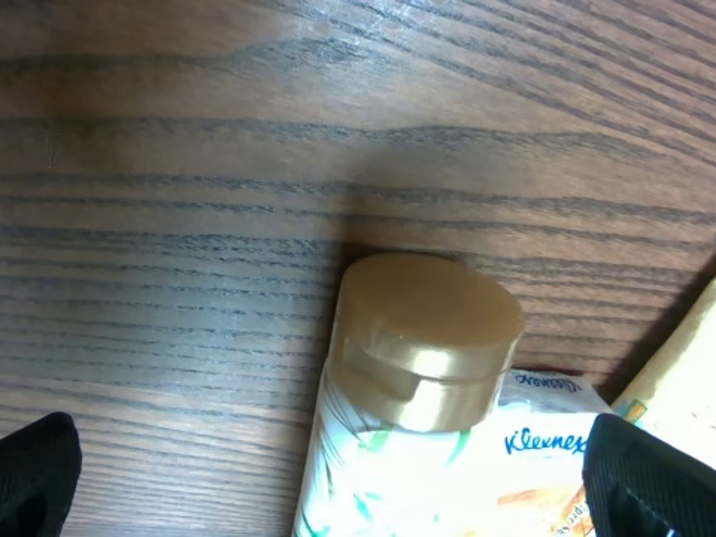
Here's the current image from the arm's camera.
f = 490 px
The estimated depth of the spot at (x=117, y=32) from the camera is 4.1 inches.
The distance between the camera and the spot at (x=143, y=106) comes out to 4.5 inches.
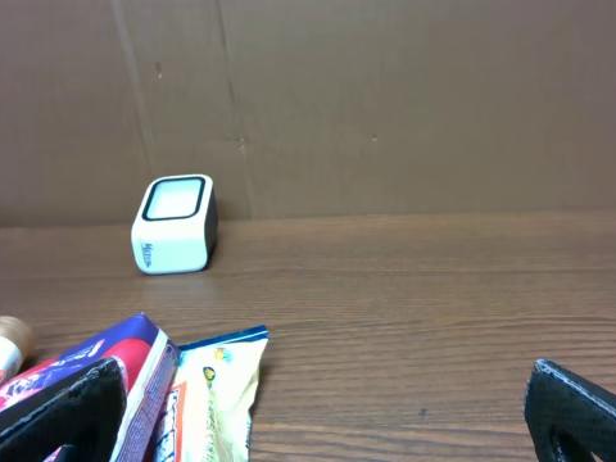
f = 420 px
The estimated depth of the spot at (x=85, y=158) from the camera is 25.8 inches.
The distance between the camera and the spot at (x=95, y=82) comes out to 23.6 inches.
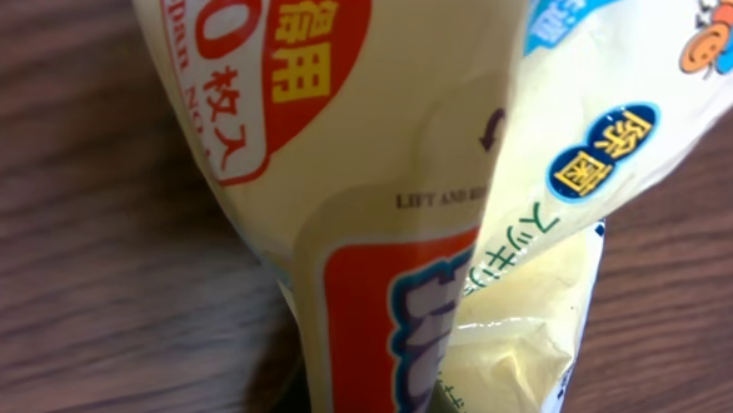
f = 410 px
The estimated depth of the spot at (x=594, y=260) from the camera is 5.1 inches.
The distance between the camera and the spot at (x=111, y=143) comes out to 3.7 inches.
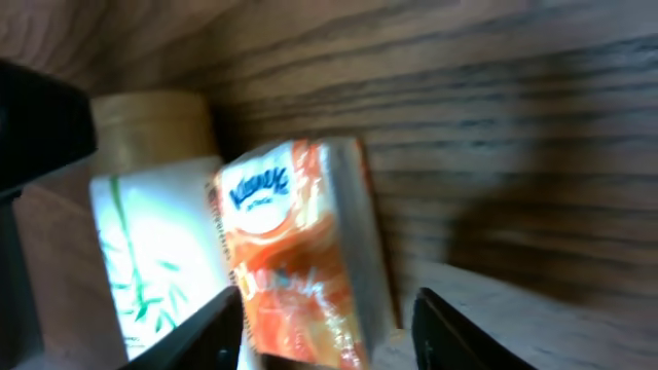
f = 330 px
The estimated depth of the spot at (x=280, y=177) from the camera is 3.9 inches.
The distance between the camera and the spot at (x=61, y=115) comes out to 3.4 inches.
